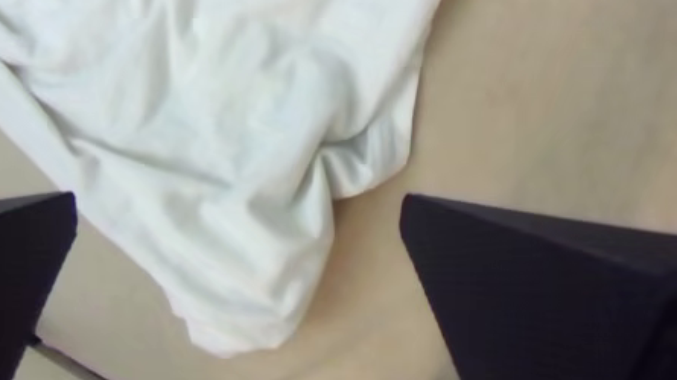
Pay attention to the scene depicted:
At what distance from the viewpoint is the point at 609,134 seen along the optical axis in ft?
0.819

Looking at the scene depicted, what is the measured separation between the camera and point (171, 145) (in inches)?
11.47

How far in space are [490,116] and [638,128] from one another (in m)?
0.085

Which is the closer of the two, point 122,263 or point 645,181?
point 645,181

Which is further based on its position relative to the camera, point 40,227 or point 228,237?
point 228,237

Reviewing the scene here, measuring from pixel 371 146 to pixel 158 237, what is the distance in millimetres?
122

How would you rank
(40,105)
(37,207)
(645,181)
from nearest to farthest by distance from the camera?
1. (37,207)
2. (645,181)
3. (40,105)

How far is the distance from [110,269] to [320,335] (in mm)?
151

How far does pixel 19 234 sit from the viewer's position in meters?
0.076

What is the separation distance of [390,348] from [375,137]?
0.132 meters

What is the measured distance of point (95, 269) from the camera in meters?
0.342

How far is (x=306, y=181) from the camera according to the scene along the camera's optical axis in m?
0.262

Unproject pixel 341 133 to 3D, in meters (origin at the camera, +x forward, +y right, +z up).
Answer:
(0.268, 0.002, 0.029)

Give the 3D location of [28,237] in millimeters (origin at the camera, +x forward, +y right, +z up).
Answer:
(79, -53, -11)

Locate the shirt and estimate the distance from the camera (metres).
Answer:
(168,2), 0.271 metres

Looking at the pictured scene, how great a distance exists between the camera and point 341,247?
297 mm

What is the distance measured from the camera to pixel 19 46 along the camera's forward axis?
29.9 centimetres

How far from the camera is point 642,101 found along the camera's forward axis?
24.1 cm
